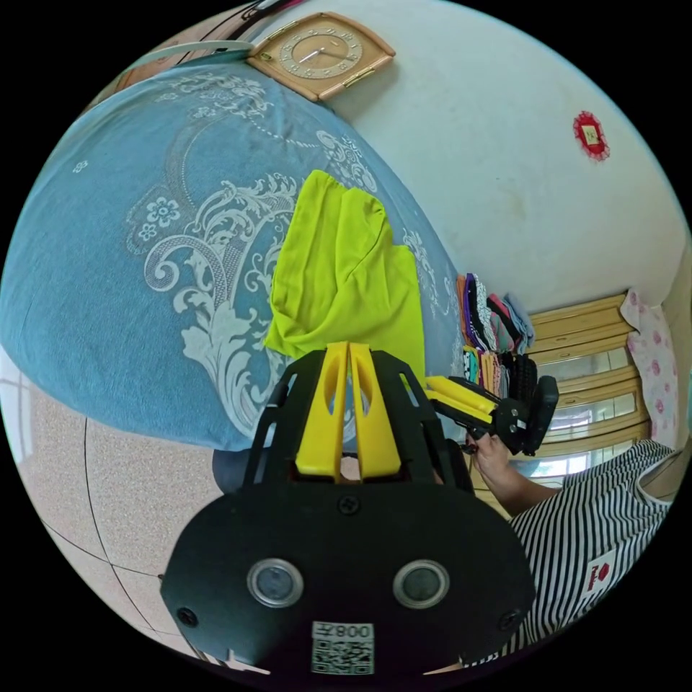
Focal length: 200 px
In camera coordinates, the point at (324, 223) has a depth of 39.7 cm.
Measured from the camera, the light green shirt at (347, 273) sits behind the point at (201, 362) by 18.5 cm.
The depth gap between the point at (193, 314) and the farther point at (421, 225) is 80.7 cm.
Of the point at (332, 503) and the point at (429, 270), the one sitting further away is the point at (429, 270).
